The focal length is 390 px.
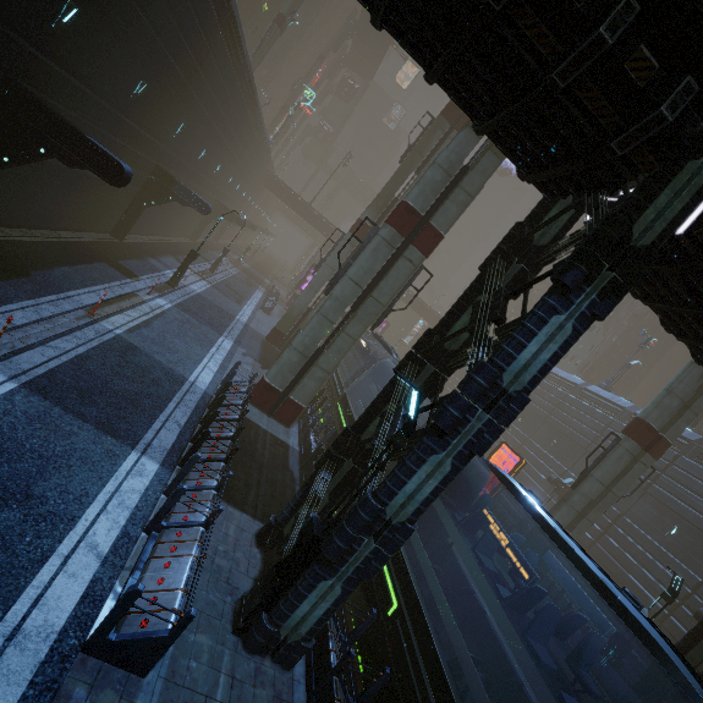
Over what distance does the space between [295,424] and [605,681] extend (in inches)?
641

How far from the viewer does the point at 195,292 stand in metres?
24.3

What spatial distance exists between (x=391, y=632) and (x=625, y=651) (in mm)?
12543

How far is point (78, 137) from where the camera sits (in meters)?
10.7

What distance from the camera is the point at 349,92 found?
74109 millimetres

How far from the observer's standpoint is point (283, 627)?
715 centimetres

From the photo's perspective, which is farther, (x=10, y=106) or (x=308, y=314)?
(x=308, y=314)

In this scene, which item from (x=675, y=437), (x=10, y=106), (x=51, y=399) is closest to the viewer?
(x=51, y=399)

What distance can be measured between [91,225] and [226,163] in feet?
57.7

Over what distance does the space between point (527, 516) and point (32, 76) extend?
36.0 metres

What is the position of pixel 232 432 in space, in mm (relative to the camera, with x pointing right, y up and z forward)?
(-3412, -2309, 11234)

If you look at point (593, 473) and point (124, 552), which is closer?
point (124, 552)

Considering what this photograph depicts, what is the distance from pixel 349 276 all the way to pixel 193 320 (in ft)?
30.4

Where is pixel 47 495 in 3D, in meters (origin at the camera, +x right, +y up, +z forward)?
(-5.45, -2.58, 6.98)

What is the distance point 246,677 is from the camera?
22.3 feet

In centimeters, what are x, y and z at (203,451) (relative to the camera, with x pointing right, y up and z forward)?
(-400, -270, 1056)

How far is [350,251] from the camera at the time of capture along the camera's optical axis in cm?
2535

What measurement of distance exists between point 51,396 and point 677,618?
33690 millimetres

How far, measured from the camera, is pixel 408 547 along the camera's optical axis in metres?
11.0

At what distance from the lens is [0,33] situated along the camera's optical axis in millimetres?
9233

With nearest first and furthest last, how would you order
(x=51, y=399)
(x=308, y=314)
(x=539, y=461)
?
(x=51, y=399)
(x=308, y=314)
(x=539, y=461)

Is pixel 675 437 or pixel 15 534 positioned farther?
pixel 675 437

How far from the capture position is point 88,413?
368 inches
